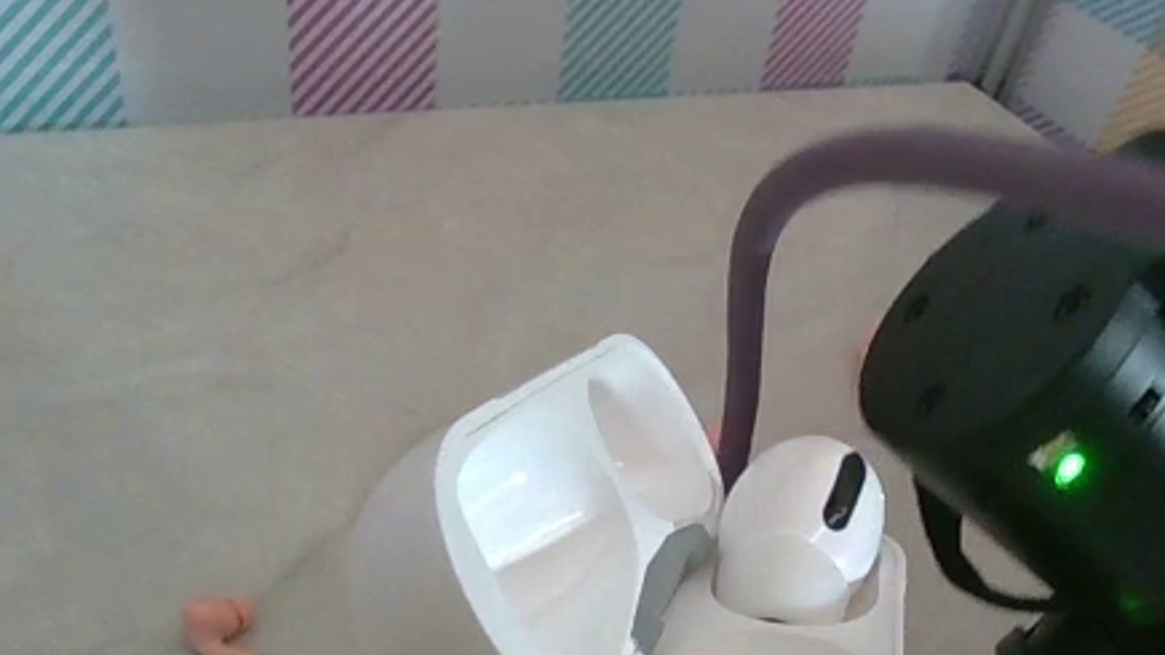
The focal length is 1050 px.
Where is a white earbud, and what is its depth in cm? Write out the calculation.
Pixel: (802, 514)
Edges: (719, 521), (879, 537)
Size in the image = √((879 − 719)² + (537 − 521)²) = 161 px
Actual size ≈ 1.5 cm
Distance from the camera = focal length × actual size ÷ size in the image = 1050 × 1.5 ÷ 161 = 9.8 cm
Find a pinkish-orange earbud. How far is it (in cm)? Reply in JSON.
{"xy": [215, 621], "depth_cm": 33.4}
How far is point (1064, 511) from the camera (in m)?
0.166
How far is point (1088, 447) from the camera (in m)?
0.159
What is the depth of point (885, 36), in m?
0.848
